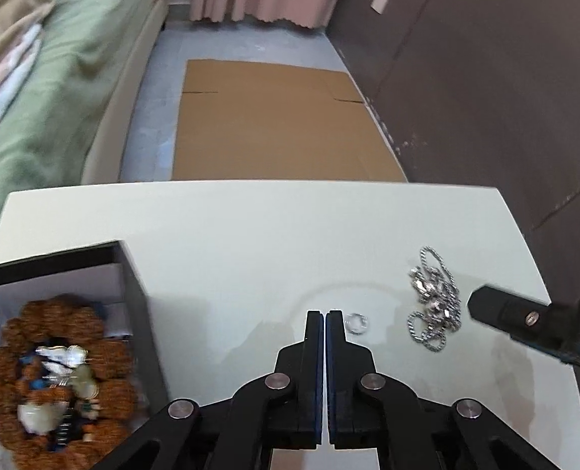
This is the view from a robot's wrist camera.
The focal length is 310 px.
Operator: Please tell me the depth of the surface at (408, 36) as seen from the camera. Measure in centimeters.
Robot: About 80.7 centimeters.
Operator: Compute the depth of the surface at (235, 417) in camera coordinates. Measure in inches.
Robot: About 2.5 inches.
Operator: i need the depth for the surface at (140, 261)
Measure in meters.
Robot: About 0.157 meters.
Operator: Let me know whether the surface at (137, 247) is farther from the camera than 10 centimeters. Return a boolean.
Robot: True
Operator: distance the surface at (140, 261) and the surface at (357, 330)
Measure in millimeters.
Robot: About 127 millimeters.
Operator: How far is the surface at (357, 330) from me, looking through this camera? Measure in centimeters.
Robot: About 16.5 centimeters.
